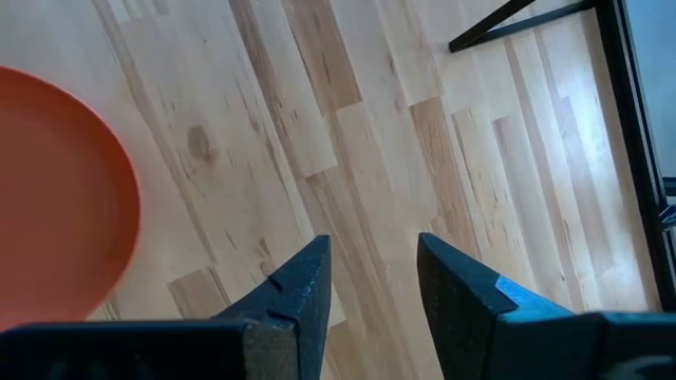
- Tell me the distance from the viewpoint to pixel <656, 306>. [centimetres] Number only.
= 46
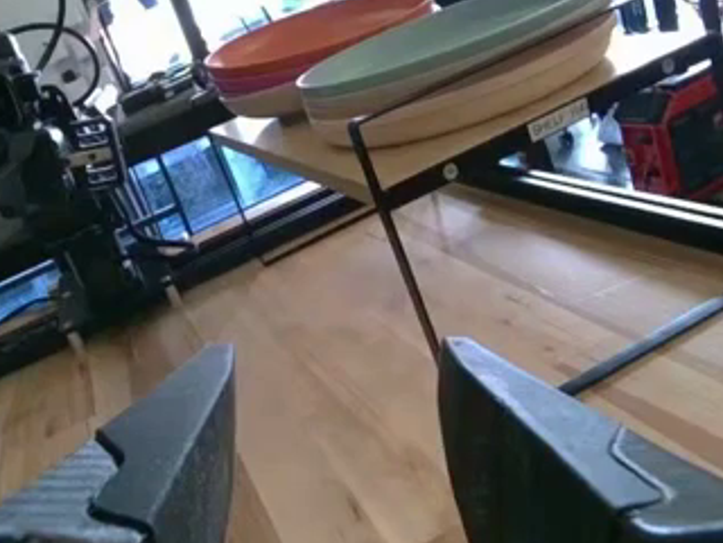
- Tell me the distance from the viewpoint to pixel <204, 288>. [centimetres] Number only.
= 74
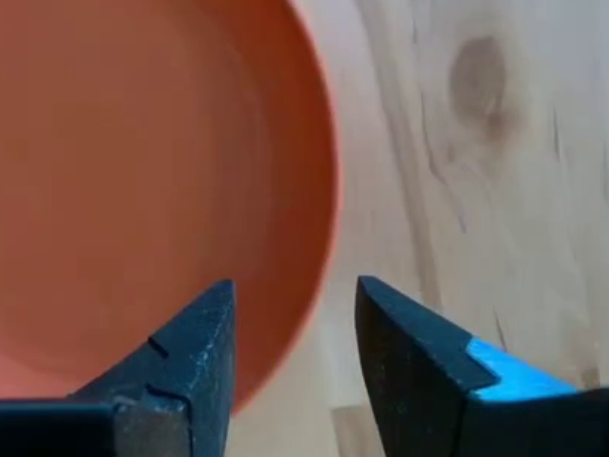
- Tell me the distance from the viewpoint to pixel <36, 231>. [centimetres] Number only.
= 18
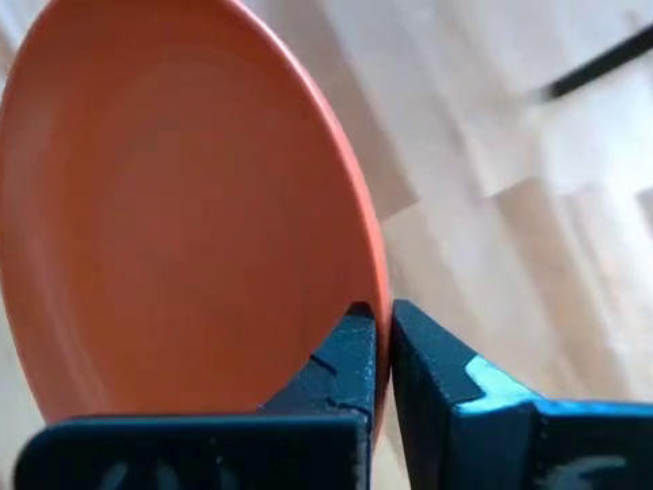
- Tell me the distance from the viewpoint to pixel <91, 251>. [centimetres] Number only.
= 18
